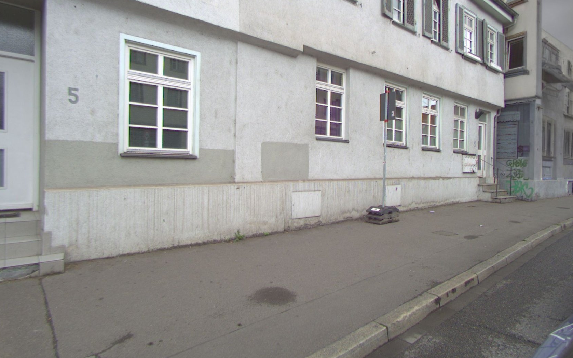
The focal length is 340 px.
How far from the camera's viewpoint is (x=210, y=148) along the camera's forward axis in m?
5.74

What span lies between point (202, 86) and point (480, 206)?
30.7 ft

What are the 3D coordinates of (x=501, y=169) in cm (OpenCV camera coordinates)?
(907, -41, 1425)

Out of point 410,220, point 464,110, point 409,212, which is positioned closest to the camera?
point 410,220

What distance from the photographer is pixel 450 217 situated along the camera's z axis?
852 cm

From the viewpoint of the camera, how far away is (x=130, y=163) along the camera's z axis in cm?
496

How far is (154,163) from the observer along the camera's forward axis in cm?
518

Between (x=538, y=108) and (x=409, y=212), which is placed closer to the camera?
(x=409, y=212)

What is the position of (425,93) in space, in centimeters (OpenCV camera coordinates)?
(423, -252, 1022)

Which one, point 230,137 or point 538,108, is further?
point 538,108

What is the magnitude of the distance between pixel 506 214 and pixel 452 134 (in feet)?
10.3

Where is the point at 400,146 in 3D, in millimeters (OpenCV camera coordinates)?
(3159, -864, 9365)

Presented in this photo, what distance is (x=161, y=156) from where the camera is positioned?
5234 millimetres

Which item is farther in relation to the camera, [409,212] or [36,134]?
[409,212]

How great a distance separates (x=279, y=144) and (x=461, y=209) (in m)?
6.36

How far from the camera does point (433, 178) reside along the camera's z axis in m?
10.4

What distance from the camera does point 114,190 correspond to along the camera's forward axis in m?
4.69

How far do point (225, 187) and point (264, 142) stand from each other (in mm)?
1191

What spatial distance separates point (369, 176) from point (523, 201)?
755 centimetres

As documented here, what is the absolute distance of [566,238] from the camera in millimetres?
7027

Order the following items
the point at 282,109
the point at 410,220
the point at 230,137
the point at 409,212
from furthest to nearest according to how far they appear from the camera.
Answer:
the point at 409,212
the point at 410,220
the point at 282,109
the point at 230,137

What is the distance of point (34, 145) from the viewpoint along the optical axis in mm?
4910

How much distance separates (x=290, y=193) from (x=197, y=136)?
2116 millimetres
